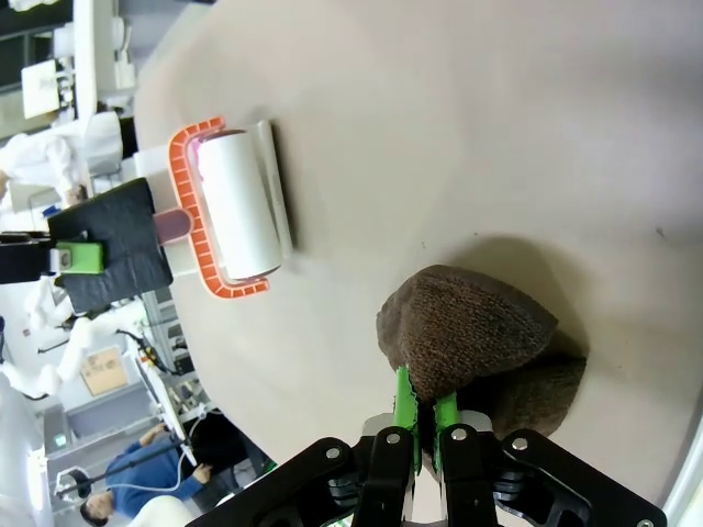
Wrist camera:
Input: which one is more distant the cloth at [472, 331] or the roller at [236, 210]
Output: the roller
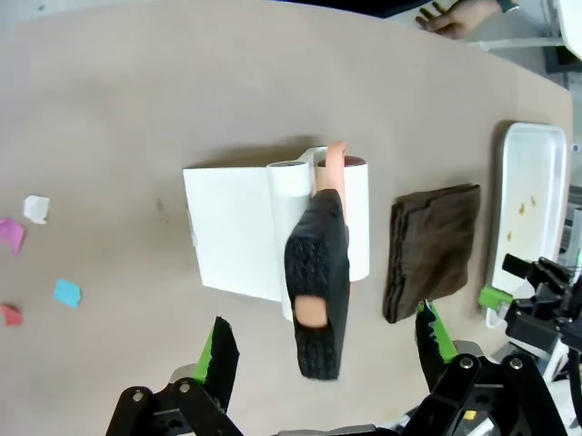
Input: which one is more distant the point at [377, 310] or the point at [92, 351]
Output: the point at [377, 310]
